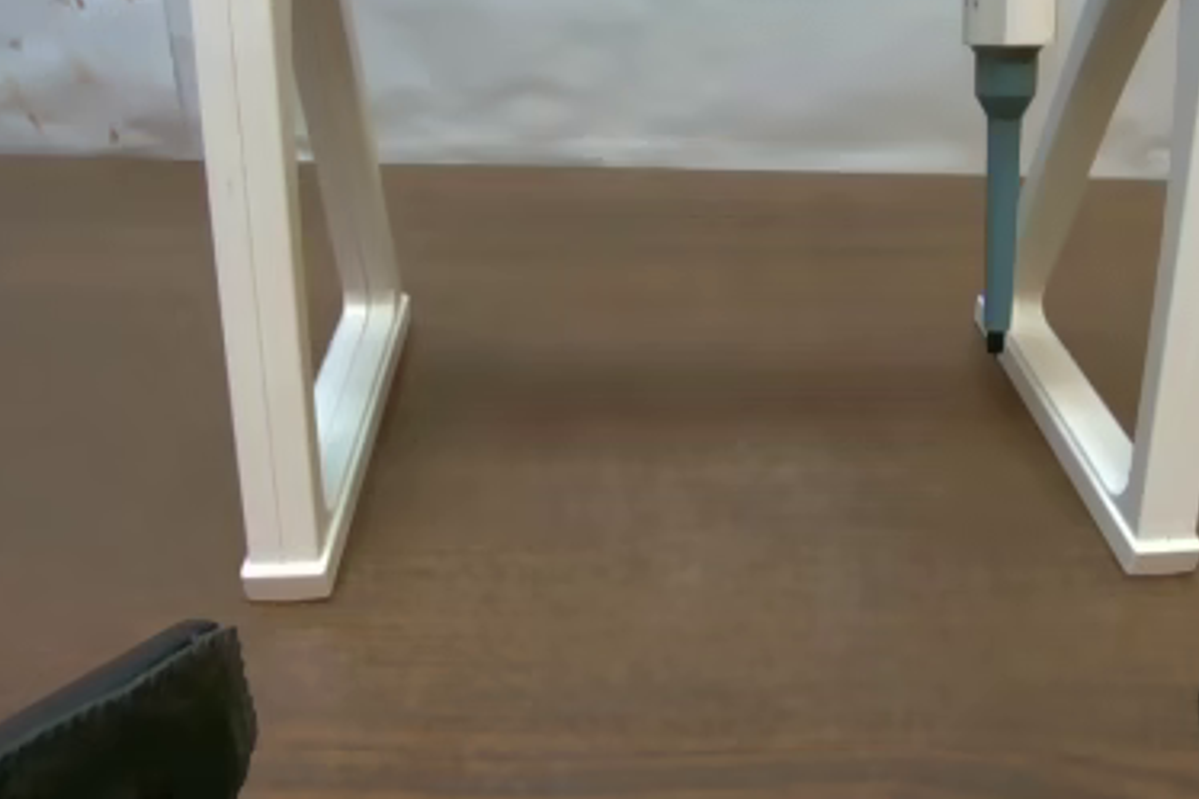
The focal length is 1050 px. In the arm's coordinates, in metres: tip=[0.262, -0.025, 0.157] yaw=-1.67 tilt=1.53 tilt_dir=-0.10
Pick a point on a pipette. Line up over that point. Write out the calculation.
Pipette: pixel (1001, 46)
Where the gripper would land: below the image
Gap right in the image ≈ 0.067 m
Gap up in the image ≈ 0.206 m
Image right, in the arm's axes = (cos(yaw), sin(yaw)) = (cos(-1.67), sin(-1.67)) = (-0.099, -0.995)
Image up, in the arm's axes = (-sin(yaw), cos(yaw)) = (0.995, -0.099)
Move = gap right × image right + gap up × image up = 0.067 × (-0.099, -0.995) + 0.206 × (0.995, -0.099) = (0.198, -0.087) m
Target = tip + move = (0.262, -0.025) + (0.198, -0.087) = (0.460, -0.112) m
Length of the move = √(0.198² + (-0.087)²) = 0.216 m
Lined up before moving (within 0.02 m)? 0.216 ≥ 0.02, so no
